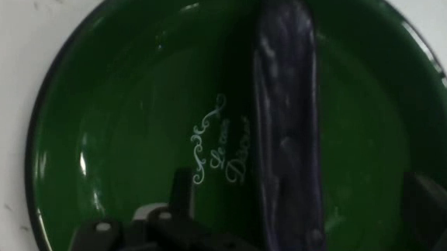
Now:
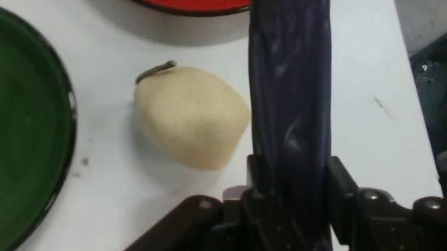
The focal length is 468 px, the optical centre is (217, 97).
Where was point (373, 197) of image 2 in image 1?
on the gripper
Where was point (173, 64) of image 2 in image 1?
out of view
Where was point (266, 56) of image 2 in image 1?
moved
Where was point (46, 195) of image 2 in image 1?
out of view
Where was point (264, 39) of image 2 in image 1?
moved
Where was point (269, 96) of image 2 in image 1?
moved
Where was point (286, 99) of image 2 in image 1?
moved
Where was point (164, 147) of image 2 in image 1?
out of view
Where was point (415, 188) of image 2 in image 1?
out of view
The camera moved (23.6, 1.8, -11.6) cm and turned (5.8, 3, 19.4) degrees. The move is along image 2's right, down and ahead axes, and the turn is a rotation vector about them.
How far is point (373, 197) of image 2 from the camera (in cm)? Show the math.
Same point in image 1: it moves with the camera, so can't triangulate
Estimated depth ≈ 13.6 cm
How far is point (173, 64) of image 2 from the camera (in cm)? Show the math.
Same point in image 1: out of view, so can't triangulate
Estimated depth ≈ 34.2 cm
